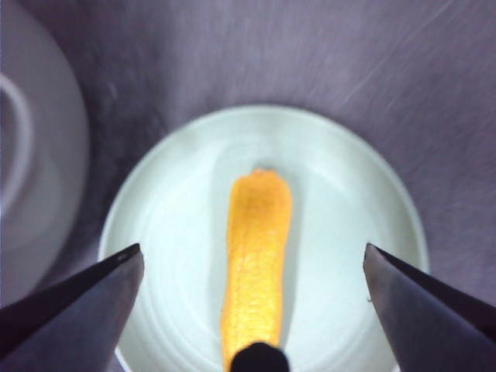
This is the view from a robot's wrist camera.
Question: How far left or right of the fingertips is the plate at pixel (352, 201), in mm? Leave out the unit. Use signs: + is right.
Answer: 66

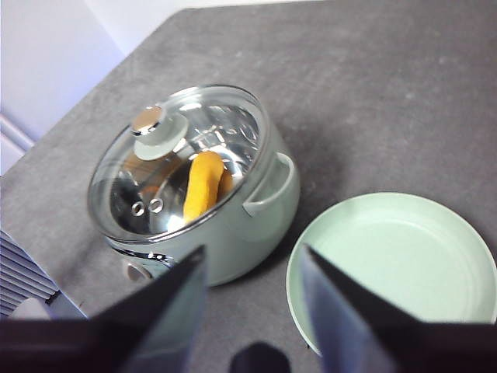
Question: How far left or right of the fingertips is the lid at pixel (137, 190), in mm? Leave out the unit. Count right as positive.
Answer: -160

